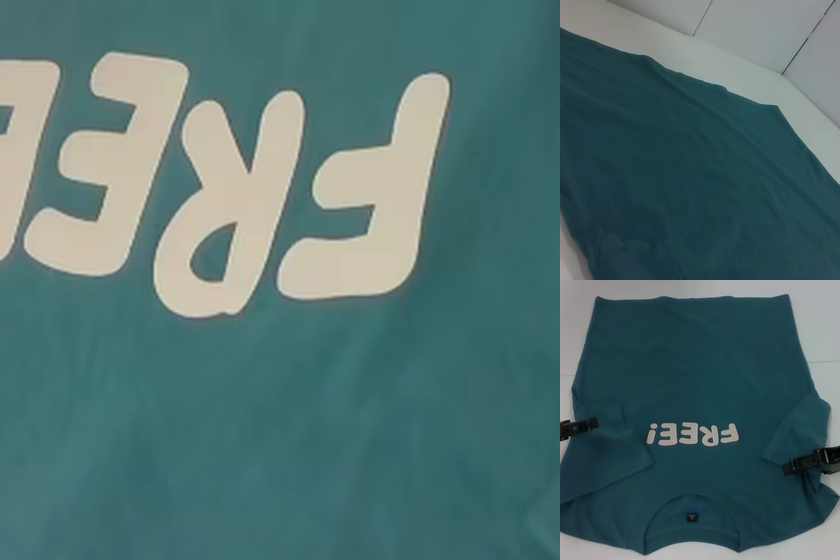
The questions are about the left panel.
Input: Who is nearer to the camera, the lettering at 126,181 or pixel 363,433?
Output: pixel 363,433
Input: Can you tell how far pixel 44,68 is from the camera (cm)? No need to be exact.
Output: 36 centimetres
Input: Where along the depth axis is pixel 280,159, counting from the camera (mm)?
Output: 307 millimetres
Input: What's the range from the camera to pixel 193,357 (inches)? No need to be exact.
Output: 12 inches
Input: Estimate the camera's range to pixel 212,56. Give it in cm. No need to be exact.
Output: 33 centimetres
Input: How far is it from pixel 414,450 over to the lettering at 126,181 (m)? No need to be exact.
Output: 0.11 metres
